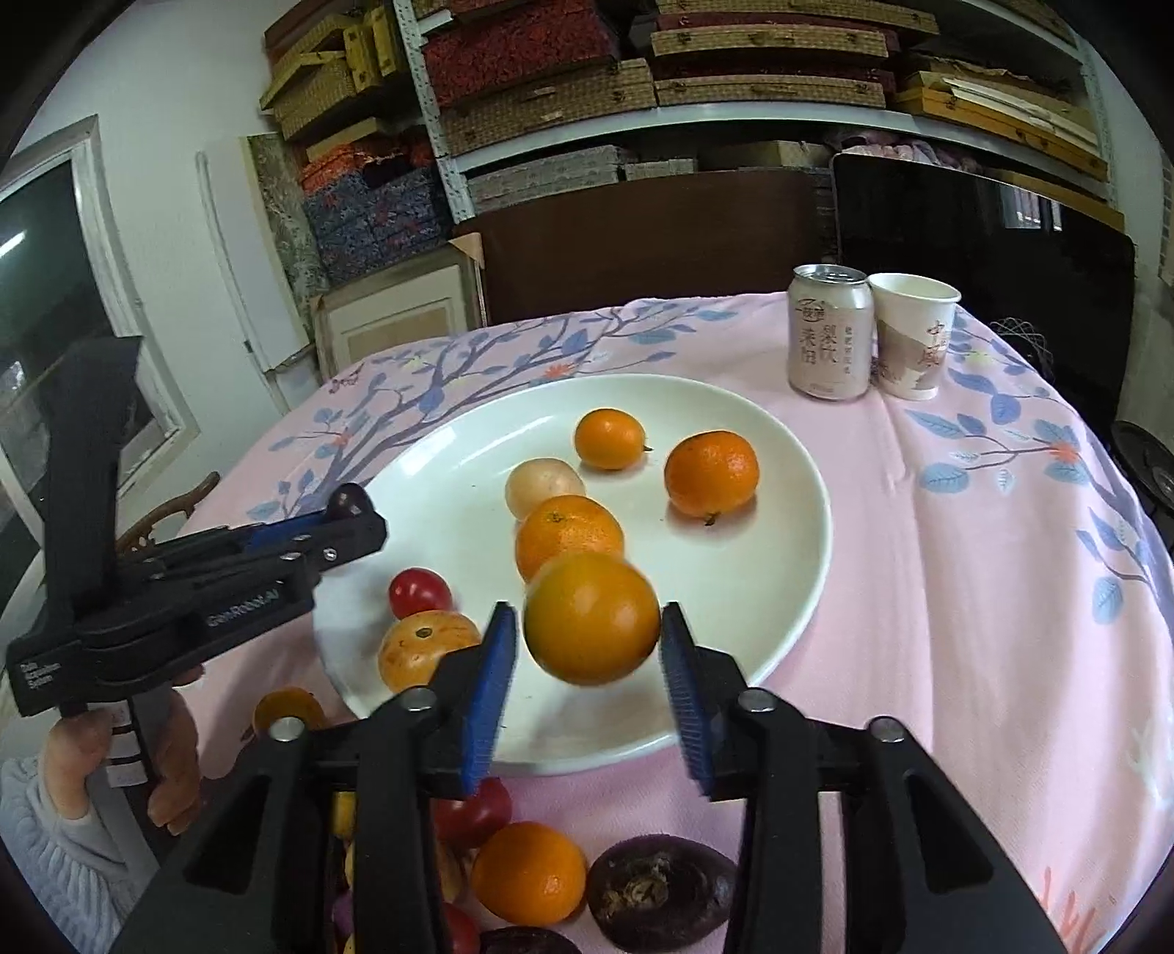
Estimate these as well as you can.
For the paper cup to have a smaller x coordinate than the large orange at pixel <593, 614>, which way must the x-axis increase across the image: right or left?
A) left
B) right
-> A
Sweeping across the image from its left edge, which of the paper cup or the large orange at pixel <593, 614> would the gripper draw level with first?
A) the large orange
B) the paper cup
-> A
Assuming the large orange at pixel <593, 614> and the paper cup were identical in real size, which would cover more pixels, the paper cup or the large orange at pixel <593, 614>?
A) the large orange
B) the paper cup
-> A
